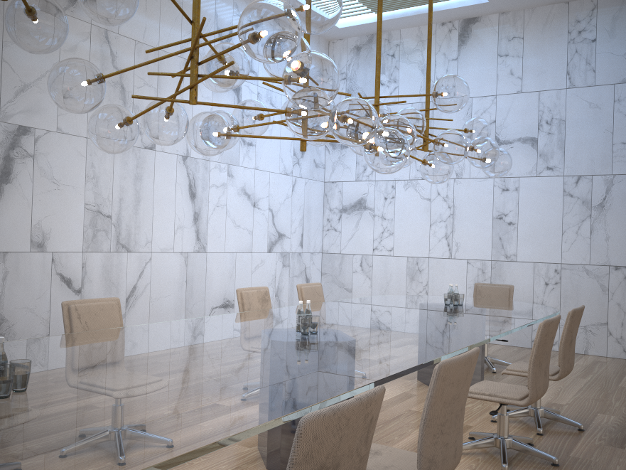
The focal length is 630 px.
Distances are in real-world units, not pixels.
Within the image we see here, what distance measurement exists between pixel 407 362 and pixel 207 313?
5.67 meters

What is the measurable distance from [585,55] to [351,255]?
4.71m

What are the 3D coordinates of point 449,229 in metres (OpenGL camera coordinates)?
(2.14, 0.09, -9.86)

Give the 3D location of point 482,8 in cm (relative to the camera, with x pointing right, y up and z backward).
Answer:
(253, 337, -939)

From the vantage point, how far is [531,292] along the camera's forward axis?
30.1ft

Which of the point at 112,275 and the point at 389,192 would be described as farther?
the point at 389,192

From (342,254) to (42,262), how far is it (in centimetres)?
550

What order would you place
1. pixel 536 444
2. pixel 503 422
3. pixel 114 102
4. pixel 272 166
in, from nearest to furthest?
pixel 503 422
pixel 536 444
pixel 114 102
pixel 272 166

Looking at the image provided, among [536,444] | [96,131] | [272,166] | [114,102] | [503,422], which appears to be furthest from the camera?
[272,166]

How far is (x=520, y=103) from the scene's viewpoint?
9.33m

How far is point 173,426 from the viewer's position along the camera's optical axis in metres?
2.06

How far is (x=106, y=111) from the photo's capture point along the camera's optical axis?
3.50 m

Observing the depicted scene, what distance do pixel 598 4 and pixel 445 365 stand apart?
26.5 ft

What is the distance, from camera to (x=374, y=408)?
1997 mm

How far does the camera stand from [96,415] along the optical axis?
2.16 meters

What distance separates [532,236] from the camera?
362 inches

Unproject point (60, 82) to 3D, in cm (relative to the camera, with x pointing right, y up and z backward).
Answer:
(-125, 75, -311)

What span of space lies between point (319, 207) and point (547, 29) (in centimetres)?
453

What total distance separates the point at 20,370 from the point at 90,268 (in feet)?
15.6

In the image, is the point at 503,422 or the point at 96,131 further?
the point at 503,422

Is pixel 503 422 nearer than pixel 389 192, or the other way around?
pixel 503 422

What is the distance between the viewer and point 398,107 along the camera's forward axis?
1038cm

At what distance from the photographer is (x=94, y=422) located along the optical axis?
2.07m
